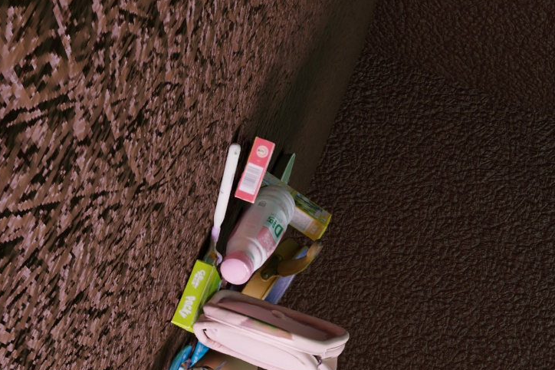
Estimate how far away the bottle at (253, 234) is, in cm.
96.4
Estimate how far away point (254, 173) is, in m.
0.900
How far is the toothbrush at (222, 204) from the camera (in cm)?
87.7
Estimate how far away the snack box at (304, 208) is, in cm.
109.3
